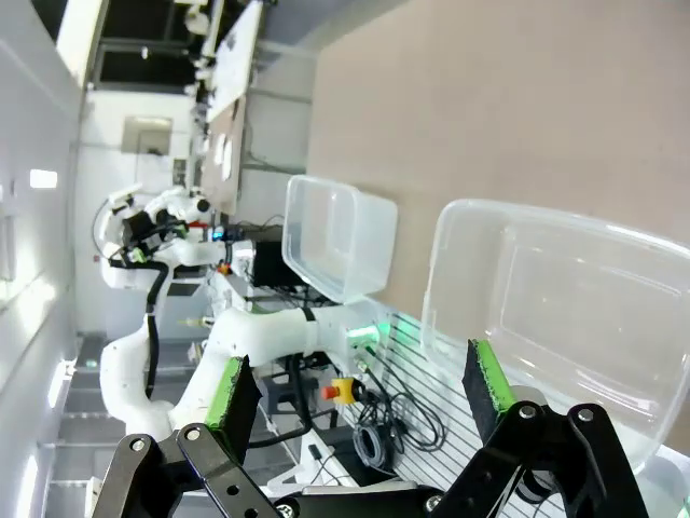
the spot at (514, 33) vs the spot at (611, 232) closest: spot at (611, 232)
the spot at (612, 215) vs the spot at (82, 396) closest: spot at (612, 215)
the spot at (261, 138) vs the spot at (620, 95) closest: spot at (620, 95)
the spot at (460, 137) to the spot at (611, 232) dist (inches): 11.2
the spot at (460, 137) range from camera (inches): 22.1
